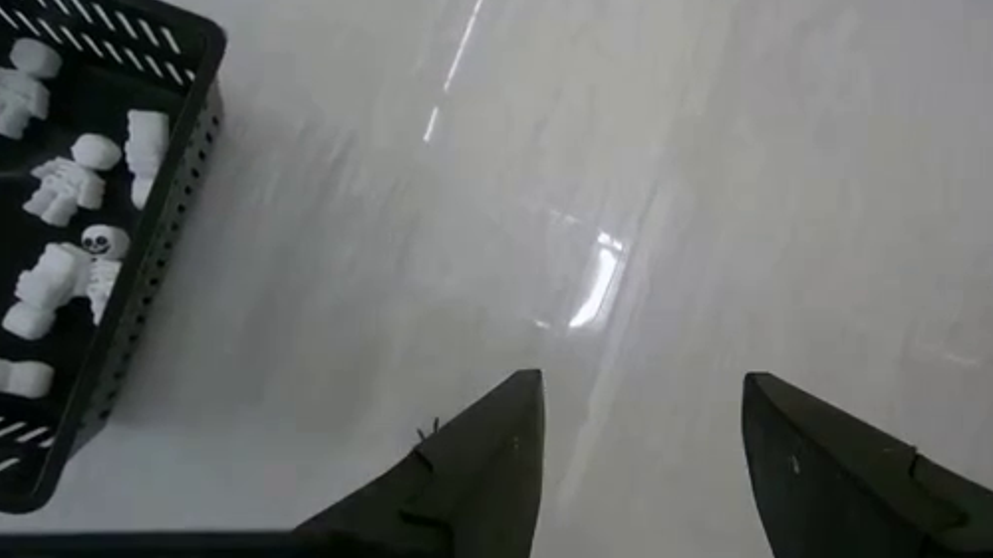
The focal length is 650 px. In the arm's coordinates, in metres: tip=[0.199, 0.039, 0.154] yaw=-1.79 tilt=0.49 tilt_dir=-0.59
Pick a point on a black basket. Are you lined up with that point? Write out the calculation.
Black basket: at (126, 322)
Where the gripper would land: (539, 374)
Offset right in the picture: about -0.140 m
Offset up in the picture: about 0.019 m
Picture right, in the arm's axes = (cos(yaw), sin(yaw)) = (cos(-1.79), sin(-1.79)) = (-0.217, -0.976)
Picture up, in the arm's axes = (-sin(yaw), cos(yaw)) = (0.976, -0.217)
Move = offset right * picture right + offset up * picture up = -0.140 * (-0.217, -0.976) + 0.019 * (0.976, -0.217) = (0.049, 0.133) m
New position = tip + move = (0.199, 0.039) + (0.049, 0.133) = (0.248, 0.172) m
Length of the move = sqrt(0.049^2 + 0.133^2) = 0.142 m
Lined up (within 0.02 m)? 0.142 >= 0.02, so no
